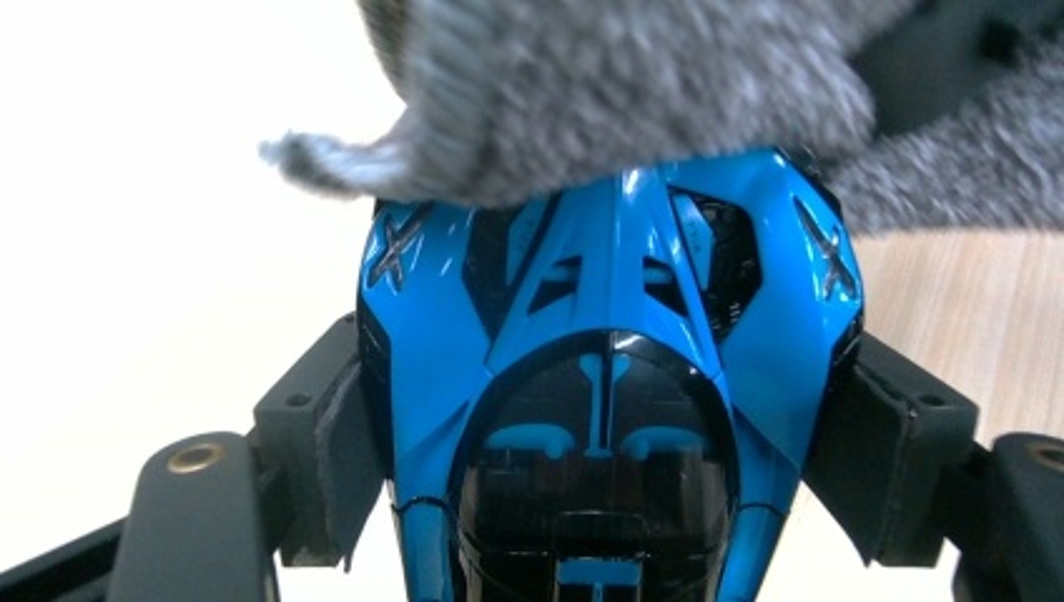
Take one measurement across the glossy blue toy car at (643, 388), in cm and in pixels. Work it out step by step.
True size ≈ 6.2 cm
Opposite edges: (380, 421), (848, 363)
Size in the image = √((848 - 380)² + (421 - 363)²) = 472 px
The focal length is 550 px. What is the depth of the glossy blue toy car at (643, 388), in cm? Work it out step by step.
Depth = focal length × true size / size in the image = 550 × 6.2 / 472 = 7.2 cm
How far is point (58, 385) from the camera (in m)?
0.174
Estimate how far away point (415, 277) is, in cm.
7.0
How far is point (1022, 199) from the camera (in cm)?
9.3
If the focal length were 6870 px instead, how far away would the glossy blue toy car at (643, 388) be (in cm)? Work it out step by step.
Depth = focal length × true size / size in the image = 6870 × 6.2 / 472 = 90.2 cm
